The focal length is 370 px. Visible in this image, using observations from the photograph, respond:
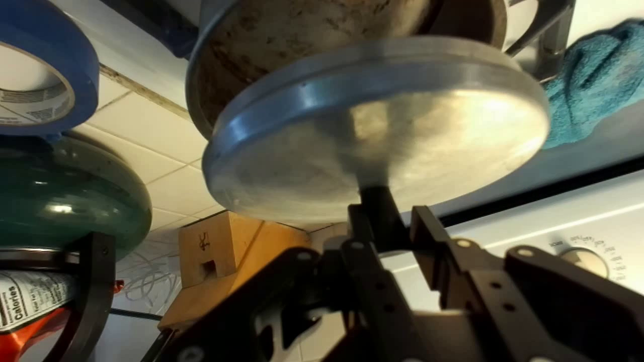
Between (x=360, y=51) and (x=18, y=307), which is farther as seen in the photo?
(x=18, y=307)

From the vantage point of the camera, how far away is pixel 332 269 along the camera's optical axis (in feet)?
0.398

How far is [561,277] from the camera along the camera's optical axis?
4.21 inches

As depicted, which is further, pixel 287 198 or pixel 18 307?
pixel 18 307

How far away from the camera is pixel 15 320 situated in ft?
0.772

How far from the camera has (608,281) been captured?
4.18 inches

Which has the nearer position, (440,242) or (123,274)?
(440,242)

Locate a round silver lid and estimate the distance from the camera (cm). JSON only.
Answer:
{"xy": [301, 171], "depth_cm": 15.1}

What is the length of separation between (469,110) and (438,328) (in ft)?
0.228

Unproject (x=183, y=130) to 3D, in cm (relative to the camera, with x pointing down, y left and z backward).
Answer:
(-4.8, 12.9, -33.7)

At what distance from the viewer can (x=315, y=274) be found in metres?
0.115

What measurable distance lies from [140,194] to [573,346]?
0.334 m

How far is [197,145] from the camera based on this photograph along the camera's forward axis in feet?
1.183

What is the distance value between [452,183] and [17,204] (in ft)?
0.916

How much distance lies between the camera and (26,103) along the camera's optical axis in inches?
9.81

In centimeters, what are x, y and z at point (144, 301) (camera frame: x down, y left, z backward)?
(22.6, 34.4, -70.5)

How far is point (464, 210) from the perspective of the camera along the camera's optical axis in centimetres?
48.9

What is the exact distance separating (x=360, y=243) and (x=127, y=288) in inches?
28.18
